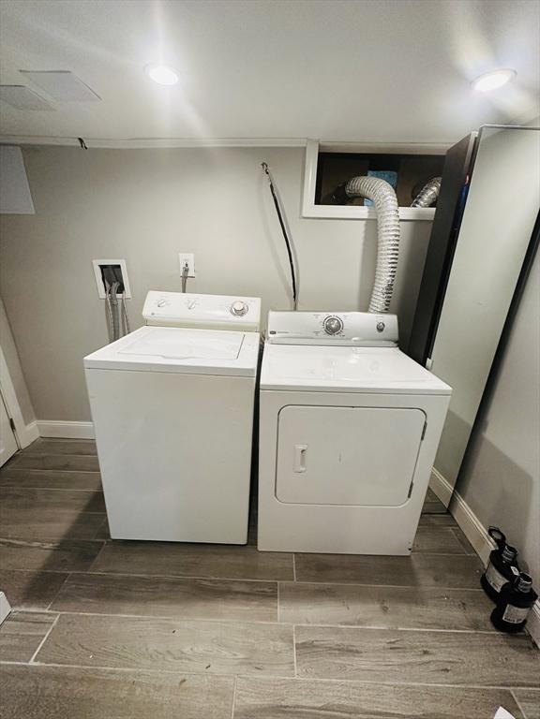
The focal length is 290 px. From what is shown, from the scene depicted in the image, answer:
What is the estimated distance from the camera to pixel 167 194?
1.67 metres

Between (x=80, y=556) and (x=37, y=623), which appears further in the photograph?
(x=80, y=556)

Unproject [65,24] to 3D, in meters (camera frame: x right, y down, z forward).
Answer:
(-0.58, -0.96, 0.81)

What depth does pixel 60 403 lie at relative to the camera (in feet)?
6.89

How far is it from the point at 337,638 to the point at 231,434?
2.73ft

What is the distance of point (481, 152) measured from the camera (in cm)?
125

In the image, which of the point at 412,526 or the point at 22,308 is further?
the point at 22,308

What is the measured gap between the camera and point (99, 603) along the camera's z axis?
113 cm

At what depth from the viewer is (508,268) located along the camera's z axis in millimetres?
1287

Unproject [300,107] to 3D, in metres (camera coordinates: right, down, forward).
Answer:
(0.13, -1.08, 1.22)

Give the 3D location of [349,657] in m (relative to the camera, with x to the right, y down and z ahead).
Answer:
(0.28, 1.04, 1.00)

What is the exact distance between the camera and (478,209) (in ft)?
4.34

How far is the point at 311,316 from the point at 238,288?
0.55 meters

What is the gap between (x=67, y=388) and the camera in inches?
81.2

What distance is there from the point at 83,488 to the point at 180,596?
940 millimetres

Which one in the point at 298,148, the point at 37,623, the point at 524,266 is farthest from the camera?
the point at 298,148

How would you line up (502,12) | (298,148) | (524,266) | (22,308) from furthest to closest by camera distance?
(22,308)
(298,148)
(524,266)
(502,12)

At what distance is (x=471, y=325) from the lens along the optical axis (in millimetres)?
1437

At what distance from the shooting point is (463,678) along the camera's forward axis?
0.95 m

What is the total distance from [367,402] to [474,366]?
74 cm

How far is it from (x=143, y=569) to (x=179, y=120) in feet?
6.84

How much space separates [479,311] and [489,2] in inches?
42.0

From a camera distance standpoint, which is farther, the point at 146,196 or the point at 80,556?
the point at 146,196
